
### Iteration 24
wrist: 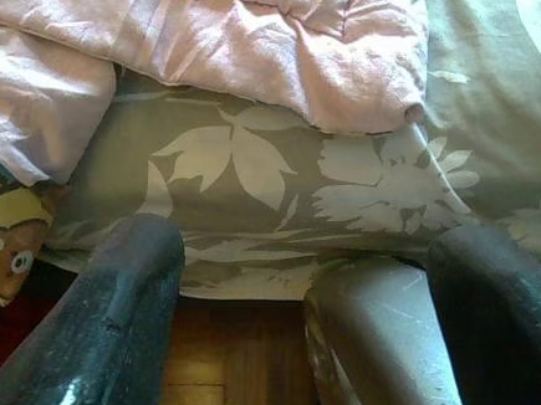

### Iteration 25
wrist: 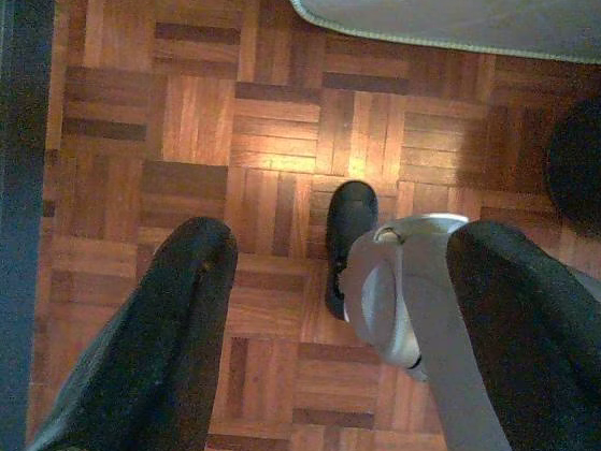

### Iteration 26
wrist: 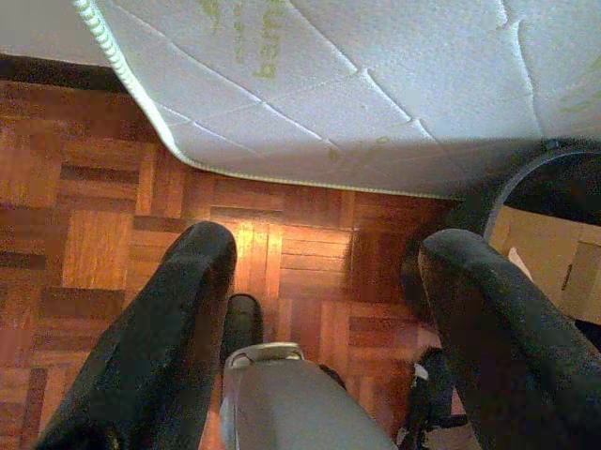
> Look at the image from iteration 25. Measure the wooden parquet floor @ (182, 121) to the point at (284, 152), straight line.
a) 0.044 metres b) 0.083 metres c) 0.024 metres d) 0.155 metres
d
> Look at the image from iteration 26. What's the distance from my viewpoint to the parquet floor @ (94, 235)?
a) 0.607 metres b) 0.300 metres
a
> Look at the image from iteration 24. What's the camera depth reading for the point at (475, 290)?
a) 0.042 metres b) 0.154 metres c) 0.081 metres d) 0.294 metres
c
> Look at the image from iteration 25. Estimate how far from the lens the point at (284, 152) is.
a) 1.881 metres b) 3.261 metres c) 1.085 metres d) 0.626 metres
d
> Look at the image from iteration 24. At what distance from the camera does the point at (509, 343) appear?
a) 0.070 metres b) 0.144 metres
a
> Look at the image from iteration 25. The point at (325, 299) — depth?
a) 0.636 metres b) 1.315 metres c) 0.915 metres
a
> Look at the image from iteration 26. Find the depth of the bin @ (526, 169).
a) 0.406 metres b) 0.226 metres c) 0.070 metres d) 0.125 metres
a
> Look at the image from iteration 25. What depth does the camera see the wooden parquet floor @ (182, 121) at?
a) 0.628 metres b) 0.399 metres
a
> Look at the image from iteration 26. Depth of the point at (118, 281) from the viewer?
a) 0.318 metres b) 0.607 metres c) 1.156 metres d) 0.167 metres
b
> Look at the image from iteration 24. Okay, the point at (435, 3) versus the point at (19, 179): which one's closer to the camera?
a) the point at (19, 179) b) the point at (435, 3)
a
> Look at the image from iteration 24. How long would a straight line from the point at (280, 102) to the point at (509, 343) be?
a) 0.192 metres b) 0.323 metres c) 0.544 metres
a
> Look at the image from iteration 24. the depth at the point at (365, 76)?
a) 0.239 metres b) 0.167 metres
a
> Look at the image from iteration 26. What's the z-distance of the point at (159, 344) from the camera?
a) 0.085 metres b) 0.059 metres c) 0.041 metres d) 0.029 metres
b
